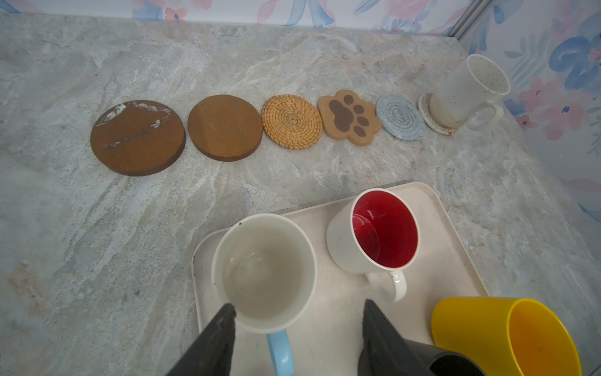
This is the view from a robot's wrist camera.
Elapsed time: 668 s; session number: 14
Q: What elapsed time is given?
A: 668 s
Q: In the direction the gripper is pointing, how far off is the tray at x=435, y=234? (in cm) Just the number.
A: 21.0
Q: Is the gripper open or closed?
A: The gripper is open.
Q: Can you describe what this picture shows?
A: A gripper's dark fingers reach over a pale tray holding several mugs, with a row of coasters on the marbled surface behind it and a white mug sitting on the last one.
